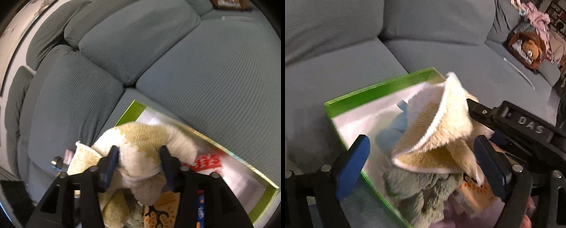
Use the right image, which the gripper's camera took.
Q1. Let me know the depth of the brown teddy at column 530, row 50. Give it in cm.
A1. I'd say 84.3 centimetres.

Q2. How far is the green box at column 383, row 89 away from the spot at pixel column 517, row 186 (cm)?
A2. 19.8 centimetres

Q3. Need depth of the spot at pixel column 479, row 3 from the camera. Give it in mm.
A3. About 533 millimetres.

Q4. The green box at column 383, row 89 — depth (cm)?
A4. I'd estimate 21.2 centimetres.

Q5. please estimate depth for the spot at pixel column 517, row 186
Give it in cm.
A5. Close to 6.0 centimetres.

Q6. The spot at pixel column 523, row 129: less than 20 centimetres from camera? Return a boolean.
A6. true

